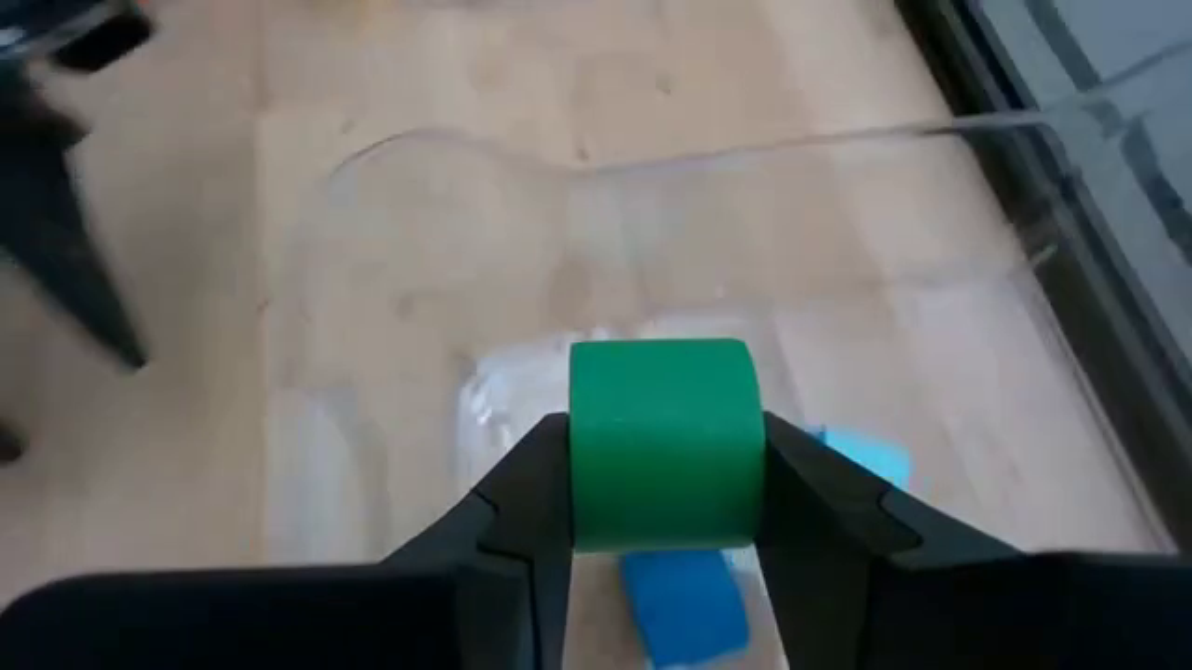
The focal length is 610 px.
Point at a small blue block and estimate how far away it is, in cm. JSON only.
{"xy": [680, 587], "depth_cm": 17.7}
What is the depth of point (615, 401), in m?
0.093
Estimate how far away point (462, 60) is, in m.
0.274
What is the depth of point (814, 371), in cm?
22.6
